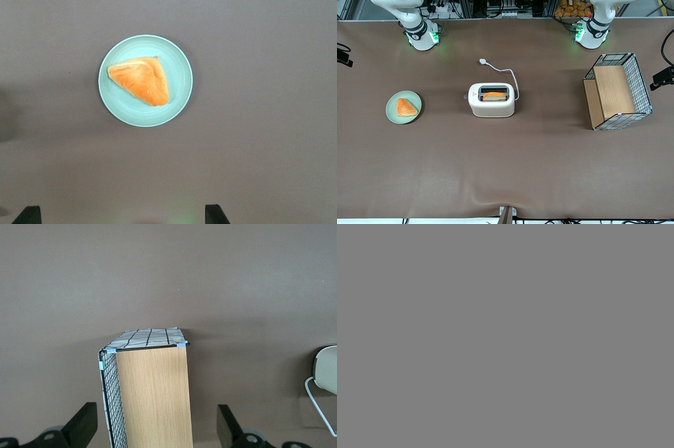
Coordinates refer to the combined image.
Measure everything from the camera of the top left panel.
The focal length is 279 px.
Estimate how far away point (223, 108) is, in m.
0.632
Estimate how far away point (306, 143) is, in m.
0.661
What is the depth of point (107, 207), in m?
0.707
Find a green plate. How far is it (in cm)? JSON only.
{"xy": [146, 116], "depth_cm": 62.1}
